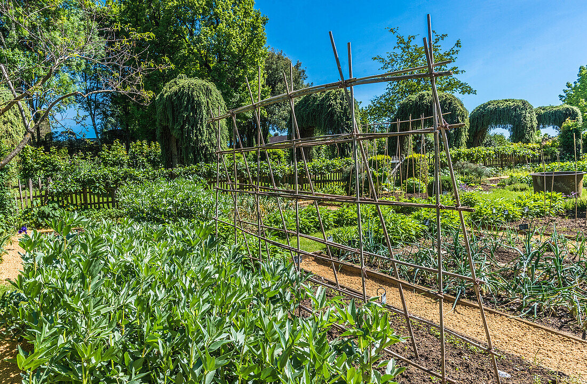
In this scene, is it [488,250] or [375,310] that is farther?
[488,250]

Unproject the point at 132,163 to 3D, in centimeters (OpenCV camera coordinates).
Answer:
(-672, -118, 1323)

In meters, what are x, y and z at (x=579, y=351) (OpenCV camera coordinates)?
(2.14, 1.19, 2.37)

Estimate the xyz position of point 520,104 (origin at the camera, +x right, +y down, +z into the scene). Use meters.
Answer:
(22.39, -8.63, 31.20)

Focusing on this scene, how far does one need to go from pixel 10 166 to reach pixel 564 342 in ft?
35.9

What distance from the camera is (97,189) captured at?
8.22 metres

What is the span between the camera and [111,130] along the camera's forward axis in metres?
26.0

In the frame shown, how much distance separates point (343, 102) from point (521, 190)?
8.15 meters

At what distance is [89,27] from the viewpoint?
6422 millimetres

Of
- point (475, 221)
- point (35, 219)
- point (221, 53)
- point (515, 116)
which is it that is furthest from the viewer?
point (515, 116)

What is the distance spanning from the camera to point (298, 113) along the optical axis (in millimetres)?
17156

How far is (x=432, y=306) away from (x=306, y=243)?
2725mm

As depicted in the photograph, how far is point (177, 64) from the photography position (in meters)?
19.2

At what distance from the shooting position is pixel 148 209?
15.9 feet

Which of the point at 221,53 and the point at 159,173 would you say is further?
the point at 221,53

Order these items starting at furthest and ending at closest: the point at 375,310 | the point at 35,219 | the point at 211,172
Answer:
the point at 211,172
the point at 35,219
the point at 375,310

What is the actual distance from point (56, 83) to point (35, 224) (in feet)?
20.9

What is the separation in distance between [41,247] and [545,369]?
356cm

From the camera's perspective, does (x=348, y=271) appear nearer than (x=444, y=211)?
Yes

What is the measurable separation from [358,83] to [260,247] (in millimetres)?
1613

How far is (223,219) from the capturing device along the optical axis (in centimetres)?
391

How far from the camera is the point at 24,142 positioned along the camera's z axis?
17.4 ft

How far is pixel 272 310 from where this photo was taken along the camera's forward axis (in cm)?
135
